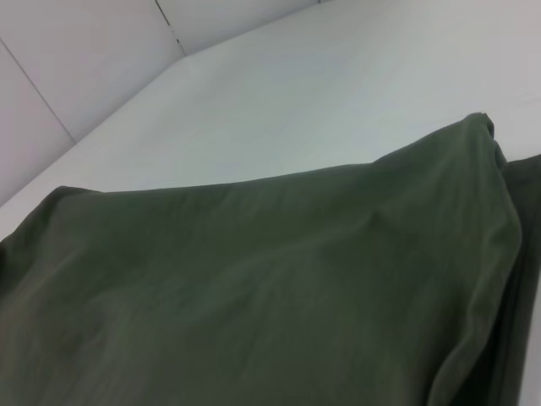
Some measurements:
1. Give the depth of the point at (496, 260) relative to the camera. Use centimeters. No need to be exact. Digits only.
26
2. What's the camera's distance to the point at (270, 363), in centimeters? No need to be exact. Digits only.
27
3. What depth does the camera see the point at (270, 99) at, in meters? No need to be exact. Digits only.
0.67
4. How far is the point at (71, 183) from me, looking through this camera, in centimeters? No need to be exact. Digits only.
78
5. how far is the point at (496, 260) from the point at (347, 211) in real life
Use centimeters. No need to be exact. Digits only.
12
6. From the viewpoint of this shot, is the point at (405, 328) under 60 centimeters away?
yep
